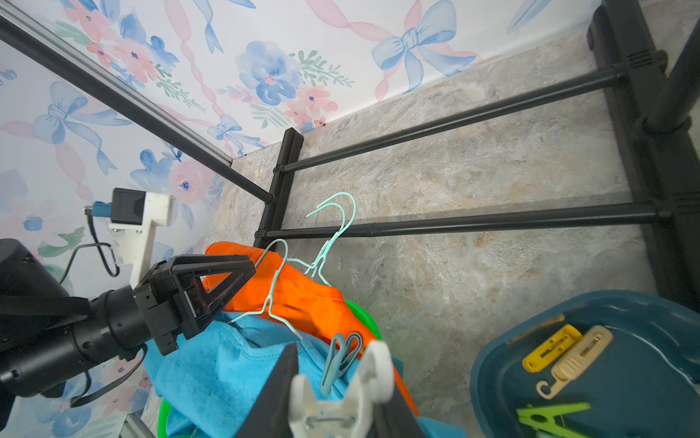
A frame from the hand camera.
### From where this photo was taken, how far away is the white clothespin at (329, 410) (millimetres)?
The white clothespin at (329, 410) appears at a camera distance of 71 millimetres.

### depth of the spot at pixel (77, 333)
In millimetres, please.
From the lens, the spot at pixel (77, 333) is about 214 millimetres away.

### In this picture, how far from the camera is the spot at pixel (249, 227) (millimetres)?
The spot at pixel (249, 227) sits 624 millimetres from the camera.

